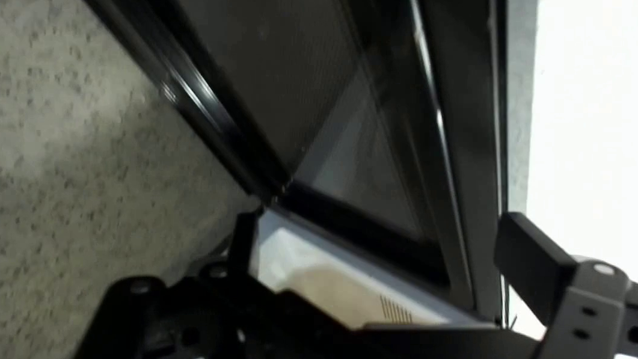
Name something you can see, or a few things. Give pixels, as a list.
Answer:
- door (294, 59)

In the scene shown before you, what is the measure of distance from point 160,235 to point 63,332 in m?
0.112

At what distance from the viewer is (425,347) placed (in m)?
0.091

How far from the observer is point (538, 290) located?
137 mm

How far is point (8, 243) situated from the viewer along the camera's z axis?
304 mm

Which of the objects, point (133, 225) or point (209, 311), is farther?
point (133, 225)

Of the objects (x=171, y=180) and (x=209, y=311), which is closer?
(x=209, y=311)

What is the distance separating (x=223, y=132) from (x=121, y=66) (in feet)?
0.298

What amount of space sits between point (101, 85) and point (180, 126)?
3.08 inches

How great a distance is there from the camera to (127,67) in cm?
33.1

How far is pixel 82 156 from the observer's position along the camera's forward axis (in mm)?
325

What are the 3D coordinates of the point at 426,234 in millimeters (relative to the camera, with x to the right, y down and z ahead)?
(73, 37, 305)

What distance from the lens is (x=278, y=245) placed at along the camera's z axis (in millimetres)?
457

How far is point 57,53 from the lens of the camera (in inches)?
11.40

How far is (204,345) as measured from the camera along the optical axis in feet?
0.373

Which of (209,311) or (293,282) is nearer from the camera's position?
(209,311)

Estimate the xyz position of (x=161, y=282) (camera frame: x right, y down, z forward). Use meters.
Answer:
(-0.039, 0.026, 0.108)

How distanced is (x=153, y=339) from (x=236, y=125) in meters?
0.278
